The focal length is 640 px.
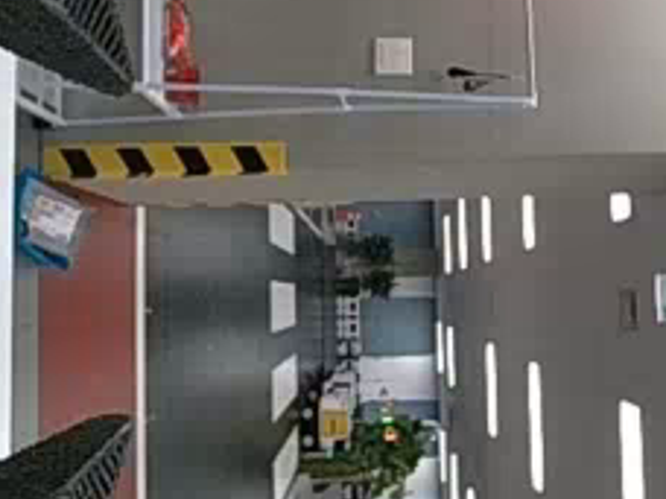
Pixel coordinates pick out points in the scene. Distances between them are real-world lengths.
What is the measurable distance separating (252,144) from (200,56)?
1.111ft

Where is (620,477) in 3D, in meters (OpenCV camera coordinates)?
(1.932, 1.532, 4.082)

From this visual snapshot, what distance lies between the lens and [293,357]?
8113mm

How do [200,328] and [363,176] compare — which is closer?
[363,176]

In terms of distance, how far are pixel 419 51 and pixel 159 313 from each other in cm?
202.4

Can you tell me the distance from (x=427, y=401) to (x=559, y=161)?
8.88 metres

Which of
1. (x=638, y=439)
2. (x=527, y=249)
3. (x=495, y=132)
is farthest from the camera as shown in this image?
(x=527, y=249)

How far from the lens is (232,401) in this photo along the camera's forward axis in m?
4.93

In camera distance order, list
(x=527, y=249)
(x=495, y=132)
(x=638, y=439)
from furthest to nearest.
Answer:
(x=527, y=249), (x=638, y=439), (x=495, y=132)

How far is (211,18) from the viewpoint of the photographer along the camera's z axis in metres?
2.13

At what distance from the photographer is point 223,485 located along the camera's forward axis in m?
4.59

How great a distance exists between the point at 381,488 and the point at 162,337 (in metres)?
6.26

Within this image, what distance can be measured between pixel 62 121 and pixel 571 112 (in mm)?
1639

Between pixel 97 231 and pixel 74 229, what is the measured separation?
633 millimetres

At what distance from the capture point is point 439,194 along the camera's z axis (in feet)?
8.88

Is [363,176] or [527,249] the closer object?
[363,176]

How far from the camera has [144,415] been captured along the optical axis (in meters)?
3.13

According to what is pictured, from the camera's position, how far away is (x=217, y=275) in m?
4.56

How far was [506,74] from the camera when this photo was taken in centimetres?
188.5

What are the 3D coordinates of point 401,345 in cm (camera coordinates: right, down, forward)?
(116.1, 161.1, 1052.5)

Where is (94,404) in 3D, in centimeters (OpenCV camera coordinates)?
(-95.9, 62.8, 263.5)

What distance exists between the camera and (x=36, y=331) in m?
2.13

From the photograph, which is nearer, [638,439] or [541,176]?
[541,176]
